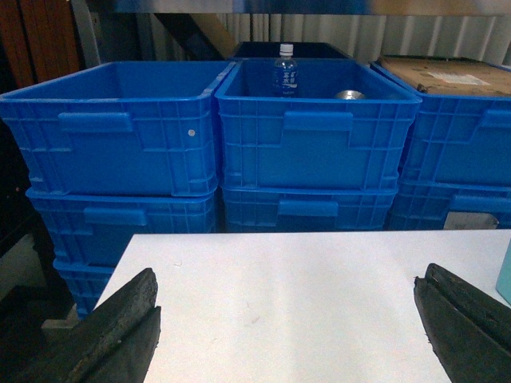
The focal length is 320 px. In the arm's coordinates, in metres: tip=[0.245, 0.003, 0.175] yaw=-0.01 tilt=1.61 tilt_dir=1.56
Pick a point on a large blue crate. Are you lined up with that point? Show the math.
Large blue crate: pixel (314, 140)
Going straight down, the gripper lands: below the picture
Gap right in the picture ≈ 0.075 m
Gap up in the picture ≈ 0.421 m
Picture right, in the arm's axes = (cos(yaw), sin(yaw)) = (cos(-0.01), sin(-0.01)) = (1.000, -0.010)
Picture up, in the arm's axes = (-sin(yaw), cos(yaw)) = (0.010, 1.000)
Move = gap right * picture right + gap up * picture up = 0.075 * (1.000, -0.010) + 0.421 * (0.010, 1.000) = (0.079, 0.420) m
New position = tip + move = (0.245, 0.003) + (0.079, 0.420) = (0.324, 0.423) m
Distance to move = sqrt(0.079^2 + 0.420^2) = 0.427 m
Lined up (within 0.02 m)? 0.427 >= 0.02, so no
